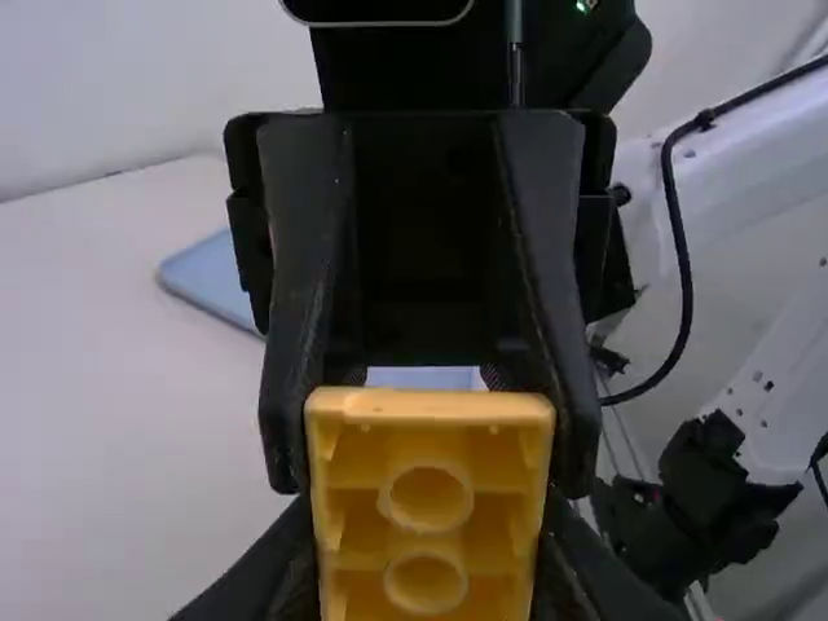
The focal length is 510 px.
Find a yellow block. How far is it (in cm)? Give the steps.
Position in the image: (430, 454)
Edge pixels: (312, 504), (544, 504)
Apparent size = 544 - 312 = 232 px
True size ≈ 3.1 cm
Distance from the camera = focal length · true size / apparent size = 510 · 3.1 / 232 = 6.8 cm
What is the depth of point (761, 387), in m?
0.35
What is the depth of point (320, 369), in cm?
7.1
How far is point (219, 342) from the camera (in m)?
0.50
